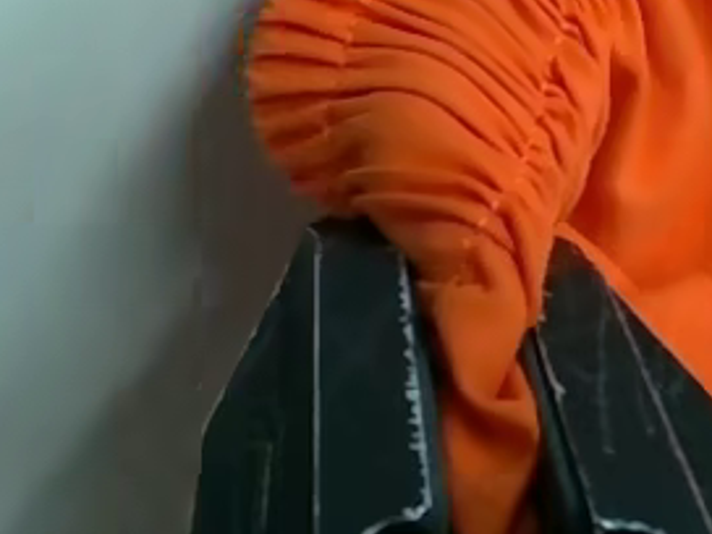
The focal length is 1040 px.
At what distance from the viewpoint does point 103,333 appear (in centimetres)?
11.2

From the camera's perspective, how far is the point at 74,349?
0.111 meters

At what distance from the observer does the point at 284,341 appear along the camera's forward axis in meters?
0.069

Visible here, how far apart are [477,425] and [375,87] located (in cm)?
2.7

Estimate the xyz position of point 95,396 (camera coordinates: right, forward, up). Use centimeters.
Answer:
(-2.8, 11.2, -1.4)

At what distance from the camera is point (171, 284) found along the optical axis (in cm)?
11.5

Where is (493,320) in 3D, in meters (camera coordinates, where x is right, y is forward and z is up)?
(0.009, 0.071, -0.004)

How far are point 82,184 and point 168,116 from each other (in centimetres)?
1.2

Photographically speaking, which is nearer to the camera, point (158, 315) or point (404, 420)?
point (404, 420)

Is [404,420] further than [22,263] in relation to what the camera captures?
No

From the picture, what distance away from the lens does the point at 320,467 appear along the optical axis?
6.2cm

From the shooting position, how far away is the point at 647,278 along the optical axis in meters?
0.104

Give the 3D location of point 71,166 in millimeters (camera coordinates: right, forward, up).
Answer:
(-30, 109, 11)

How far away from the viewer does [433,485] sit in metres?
0.061

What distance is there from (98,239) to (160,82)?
0.72 inches

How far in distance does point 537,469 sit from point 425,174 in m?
0.022

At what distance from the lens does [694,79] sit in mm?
103

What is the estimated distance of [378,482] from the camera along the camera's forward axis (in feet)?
0.201

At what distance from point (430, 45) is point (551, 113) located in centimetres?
1.2

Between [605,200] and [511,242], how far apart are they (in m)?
0.027
